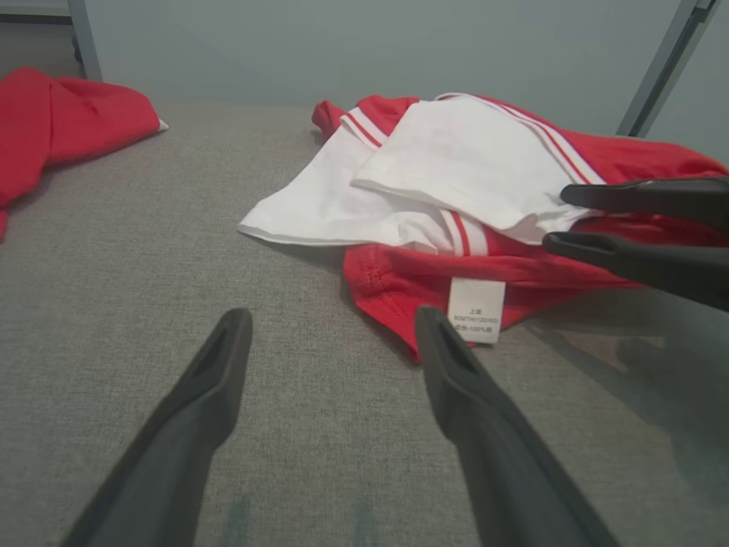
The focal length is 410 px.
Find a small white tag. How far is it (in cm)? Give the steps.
Position in the image: (476, 297)
Edges: (448, 307), (501, 313)
Span in the image = sqrt((501 - 448)^2 + (313 - 307)^2) = 53 px
True span ≈ 2.6 cm
Depth = focal length * true span / span in the image = 410 * 2.6 / 53 = 20.1 cm
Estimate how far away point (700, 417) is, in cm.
18.9
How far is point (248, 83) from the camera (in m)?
0.69
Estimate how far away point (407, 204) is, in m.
0.24
